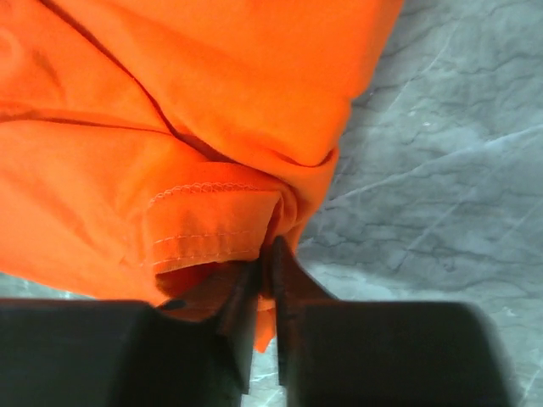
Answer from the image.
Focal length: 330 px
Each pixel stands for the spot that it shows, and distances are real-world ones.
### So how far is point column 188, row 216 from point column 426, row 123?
8.5cm

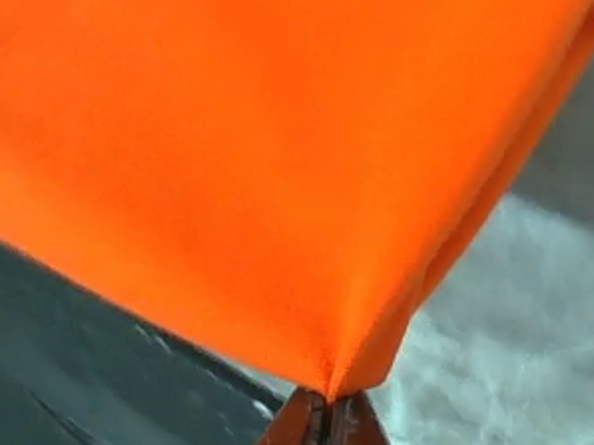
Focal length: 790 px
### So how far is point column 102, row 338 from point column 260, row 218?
17.7cm

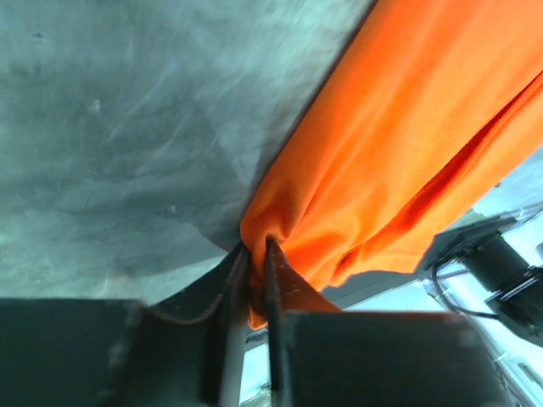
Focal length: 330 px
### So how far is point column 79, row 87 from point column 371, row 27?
7.2cm

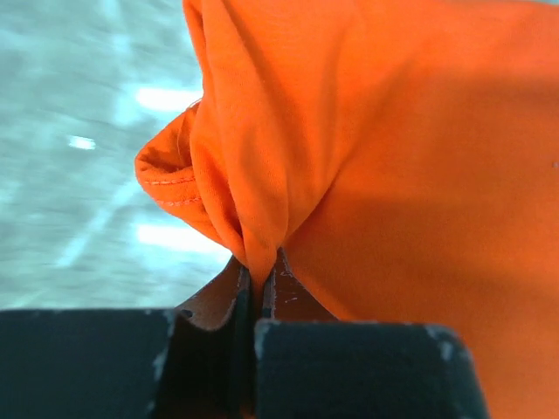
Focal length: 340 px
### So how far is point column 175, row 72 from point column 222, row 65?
3.6cm

